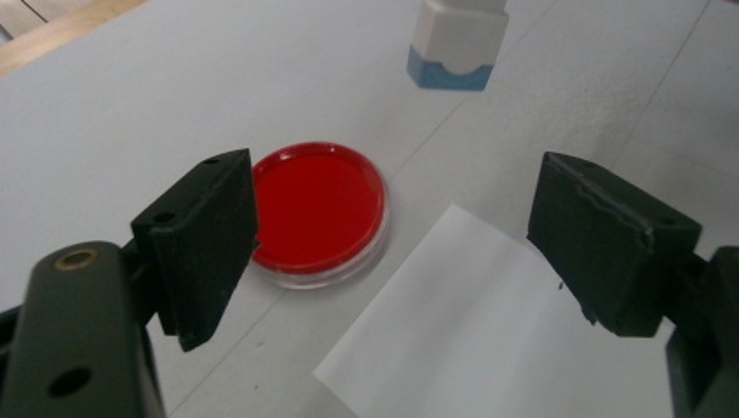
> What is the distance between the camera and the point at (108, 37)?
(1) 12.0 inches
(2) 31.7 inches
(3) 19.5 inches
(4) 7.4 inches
1
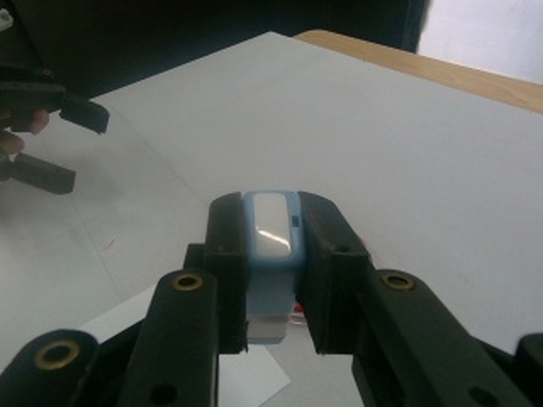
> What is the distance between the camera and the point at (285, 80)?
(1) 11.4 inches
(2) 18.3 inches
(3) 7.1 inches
2
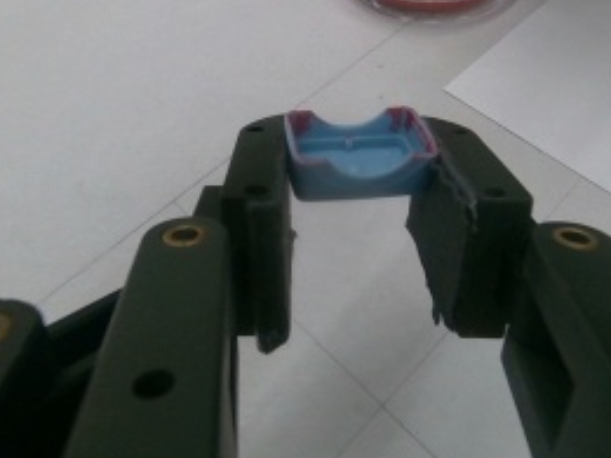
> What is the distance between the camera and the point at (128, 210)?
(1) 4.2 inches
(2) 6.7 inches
2
